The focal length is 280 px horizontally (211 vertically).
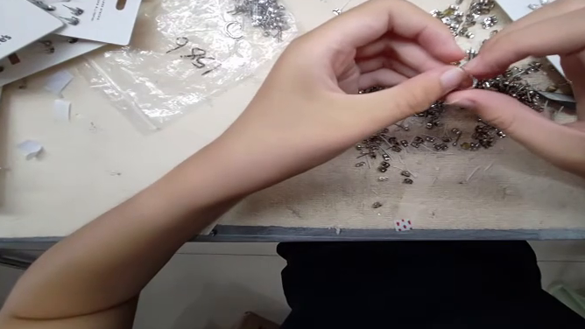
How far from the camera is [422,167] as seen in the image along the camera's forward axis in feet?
0.618

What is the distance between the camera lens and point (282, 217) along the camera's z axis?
235 mm

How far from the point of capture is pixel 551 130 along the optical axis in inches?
3.57

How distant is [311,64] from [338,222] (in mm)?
168

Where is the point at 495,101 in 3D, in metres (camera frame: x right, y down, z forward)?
(0.081, -0.031, 0.094)

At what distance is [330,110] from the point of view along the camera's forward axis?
10.0 cm

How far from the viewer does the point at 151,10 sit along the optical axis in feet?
0.592

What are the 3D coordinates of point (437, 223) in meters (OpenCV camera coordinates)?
(0.106, 0.056, 0.206)

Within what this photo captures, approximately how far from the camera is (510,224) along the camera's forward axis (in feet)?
0.633

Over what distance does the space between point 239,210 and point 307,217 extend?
0.052m

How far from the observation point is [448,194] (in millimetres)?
194

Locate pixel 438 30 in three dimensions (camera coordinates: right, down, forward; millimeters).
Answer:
(54, -65, 83)

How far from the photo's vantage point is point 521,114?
93 millimetres

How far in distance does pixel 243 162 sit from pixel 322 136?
3.5cm

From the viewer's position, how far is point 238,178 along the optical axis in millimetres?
124
